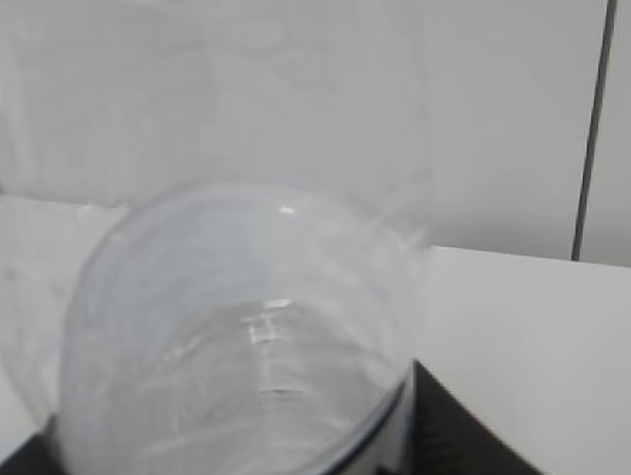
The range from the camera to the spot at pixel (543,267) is 372 millimetres.
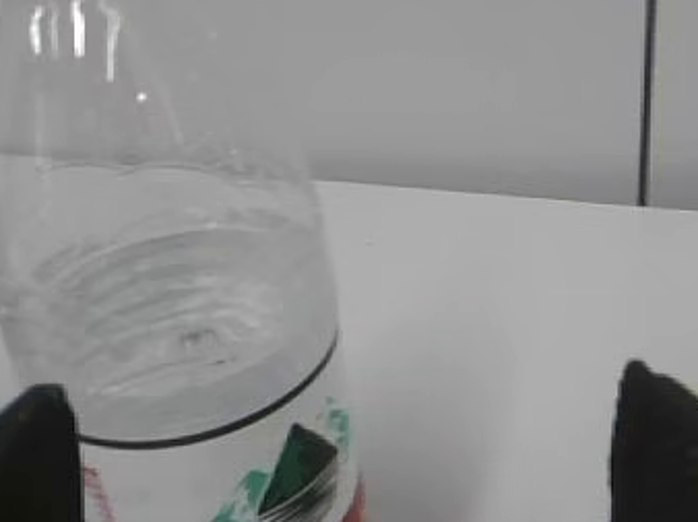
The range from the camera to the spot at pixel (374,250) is 451 millimetres.
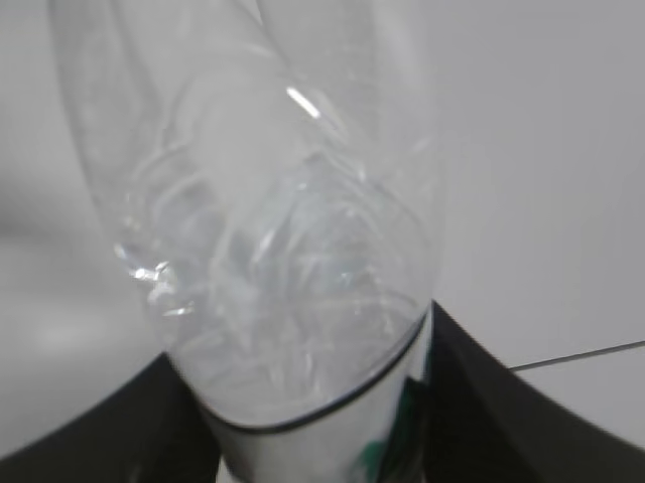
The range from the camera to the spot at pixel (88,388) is 203 millimetres.
